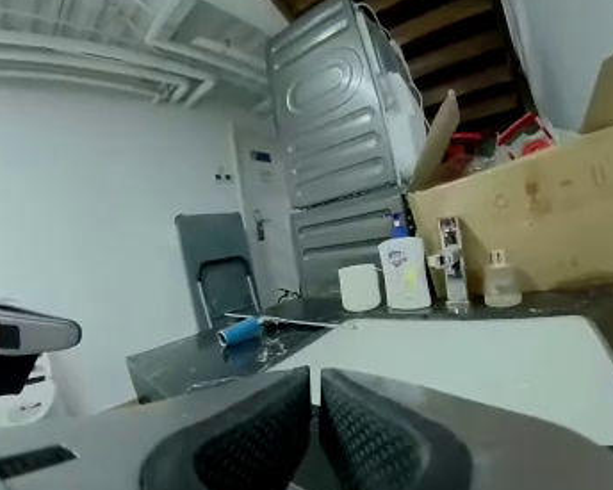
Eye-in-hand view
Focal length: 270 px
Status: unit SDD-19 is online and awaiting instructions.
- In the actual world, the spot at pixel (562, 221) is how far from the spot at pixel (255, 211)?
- I get 9.2 ft.
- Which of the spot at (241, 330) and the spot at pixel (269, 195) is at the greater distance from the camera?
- The spot at pixel (269, 195) lies farther out.
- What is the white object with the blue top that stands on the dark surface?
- It is a pump bottle, apparently for soap.
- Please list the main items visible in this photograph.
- Pump bottle, white cup-like object, small clear bottle, cardboard box, folded chair, stacked metal appliances, door, pipes, white board, gripper
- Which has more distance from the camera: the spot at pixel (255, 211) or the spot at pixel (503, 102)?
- The spot at pixel (255, 211) is the farther one.
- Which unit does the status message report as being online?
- The status message reports that unit SDD-19 is online.
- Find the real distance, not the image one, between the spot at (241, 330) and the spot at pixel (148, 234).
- roughly 6.5 ft
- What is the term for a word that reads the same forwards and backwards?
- A palindrome
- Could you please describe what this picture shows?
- A gripper with two dark, textured fingers faces a dark tabletop holding a white board, several small containers and a cardboard box, with a grey chair, metal appliances and a door behind.
